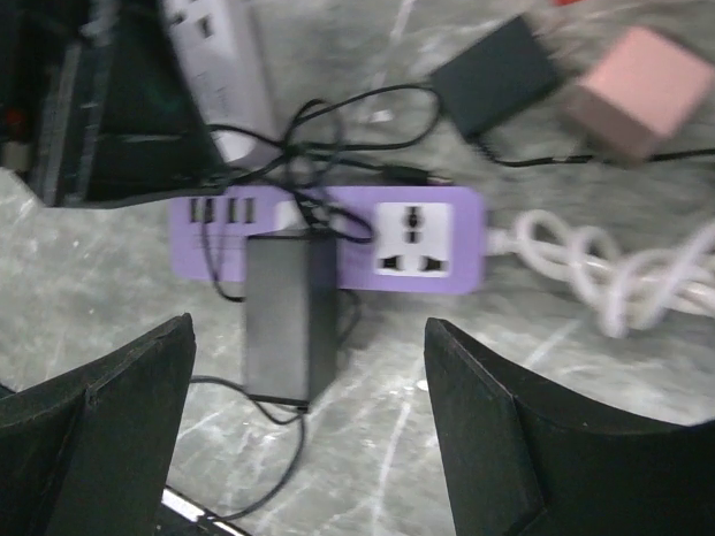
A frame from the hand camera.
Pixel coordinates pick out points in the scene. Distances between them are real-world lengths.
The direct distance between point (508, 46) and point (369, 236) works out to 102 mm.
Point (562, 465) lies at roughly 63 mm from the camera.
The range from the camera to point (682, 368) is 238 mm.
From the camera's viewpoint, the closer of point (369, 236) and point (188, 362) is point (188, 362).
